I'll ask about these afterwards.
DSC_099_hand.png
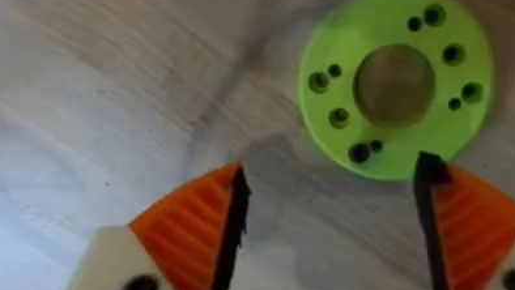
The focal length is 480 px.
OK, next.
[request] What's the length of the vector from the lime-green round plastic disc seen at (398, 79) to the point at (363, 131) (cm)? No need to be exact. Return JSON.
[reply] {"estimate_cm": 3}
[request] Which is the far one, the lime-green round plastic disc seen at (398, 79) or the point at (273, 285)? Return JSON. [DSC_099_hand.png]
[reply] {"estimate": "point at (273, 285)"}
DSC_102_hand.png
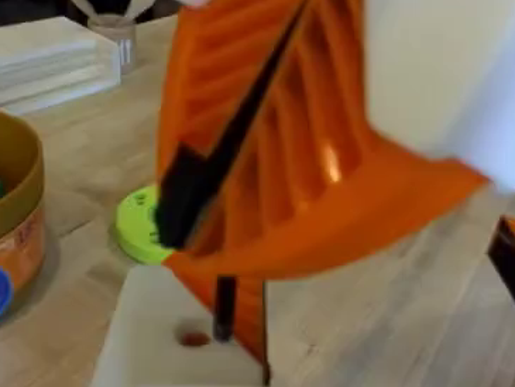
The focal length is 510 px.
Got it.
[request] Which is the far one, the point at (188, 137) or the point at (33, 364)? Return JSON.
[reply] {"estimate": "point at (33, 364)"}
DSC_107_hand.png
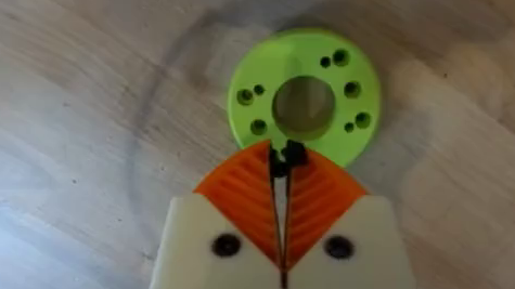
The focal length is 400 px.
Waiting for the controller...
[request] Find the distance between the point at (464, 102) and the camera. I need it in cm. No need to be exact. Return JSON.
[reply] {"estimate_cm": 25}
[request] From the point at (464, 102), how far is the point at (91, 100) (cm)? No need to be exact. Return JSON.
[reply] {"estimate_cm": 24}
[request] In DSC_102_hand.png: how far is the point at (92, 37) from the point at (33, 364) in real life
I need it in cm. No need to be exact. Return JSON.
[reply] {"estimate_cm": 44}
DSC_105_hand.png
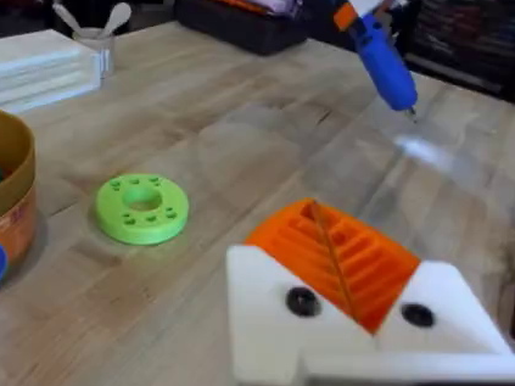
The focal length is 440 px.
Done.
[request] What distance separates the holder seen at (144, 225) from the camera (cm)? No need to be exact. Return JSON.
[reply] {"estimate_cm": 38}
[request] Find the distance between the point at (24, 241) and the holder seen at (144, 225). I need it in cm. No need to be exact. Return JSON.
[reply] {"estimate_cm": 10}
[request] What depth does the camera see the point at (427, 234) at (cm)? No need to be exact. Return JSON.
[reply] {"estimate_cm": 49}
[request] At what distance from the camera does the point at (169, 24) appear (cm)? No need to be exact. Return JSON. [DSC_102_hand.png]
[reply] {"estimate_cm": 85}
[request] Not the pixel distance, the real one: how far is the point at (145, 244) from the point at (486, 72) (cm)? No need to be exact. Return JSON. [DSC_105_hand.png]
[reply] {"estimate_cm": 163}
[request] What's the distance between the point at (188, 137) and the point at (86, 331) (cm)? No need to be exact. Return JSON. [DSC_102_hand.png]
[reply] {"estimate_cm": 25}
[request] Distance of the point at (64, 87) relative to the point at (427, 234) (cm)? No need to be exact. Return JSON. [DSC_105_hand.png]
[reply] {"estimate_cm": 49}
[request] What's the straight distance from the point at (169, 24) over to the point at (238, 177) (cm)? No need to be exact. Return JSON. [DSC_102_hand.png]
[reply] {"estimate_cm": 80}
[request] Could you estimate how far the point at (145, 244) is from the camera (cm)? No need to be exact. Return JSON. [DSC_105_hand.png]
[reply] {"estimate_cm": 39}
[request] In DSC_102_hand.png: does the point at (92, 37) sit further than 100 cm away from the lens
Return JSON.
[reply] {"estimate": false}
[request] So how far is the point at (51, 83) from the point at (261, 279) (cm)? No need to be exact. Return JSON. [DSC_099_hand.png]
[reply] {"estimate_cm": 16}
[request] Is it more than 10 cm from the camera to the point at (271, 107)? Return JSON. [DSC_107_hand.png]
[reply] {"estimate": true}
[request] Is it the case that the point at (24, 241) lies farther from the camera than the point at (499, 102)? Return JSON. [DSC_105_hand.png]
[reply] {"estimate": false}
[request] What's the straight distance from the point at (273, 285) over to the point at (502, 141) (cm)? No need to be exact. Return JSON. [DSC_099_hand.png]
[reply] {"estimate_cm": 15}
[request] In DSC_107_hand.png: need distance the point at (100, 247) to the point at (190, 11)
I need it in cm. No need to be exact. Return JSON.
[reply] {"estimate_cm": 17}
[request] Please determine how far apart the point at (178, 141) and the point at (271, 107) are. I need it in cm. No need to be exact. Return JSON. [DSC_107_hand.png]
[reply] {"estimate_cm": 7}
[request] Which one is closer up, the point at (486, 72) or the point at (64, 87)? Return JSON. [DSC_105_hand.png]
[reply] {"estimate": "point at (64, 87)"}
